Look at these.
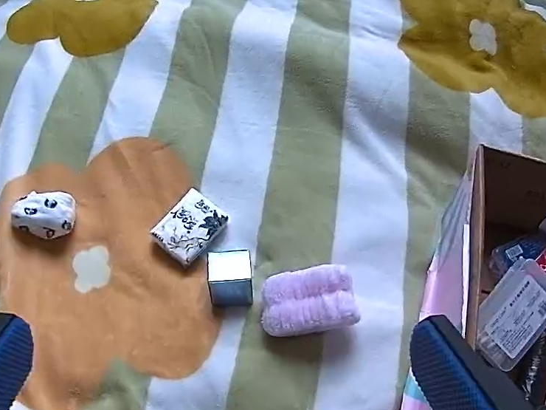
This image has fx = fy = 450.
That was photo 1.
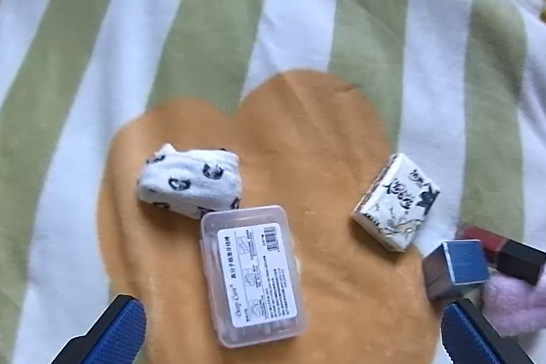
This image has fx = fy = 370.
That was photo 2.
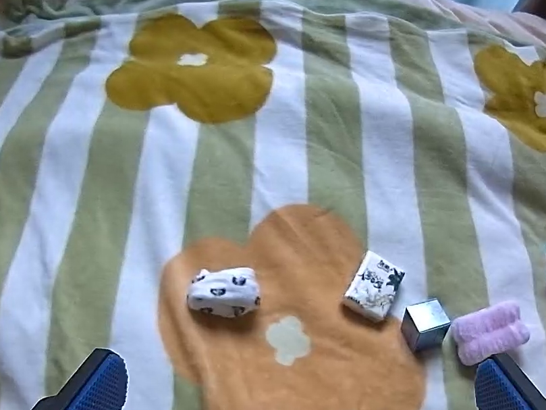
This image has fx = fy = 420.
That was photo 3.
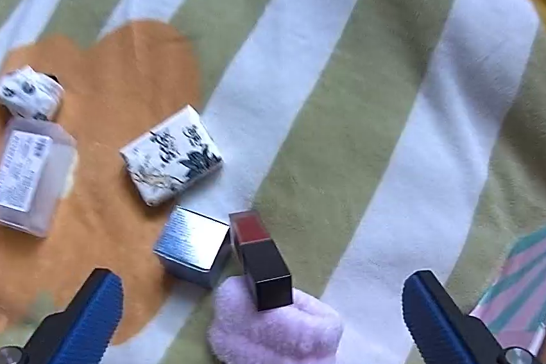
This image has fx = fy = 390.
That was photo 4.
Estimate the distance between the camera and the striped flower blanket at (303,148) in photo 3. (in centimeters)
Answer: Roughly 51.1 cm.
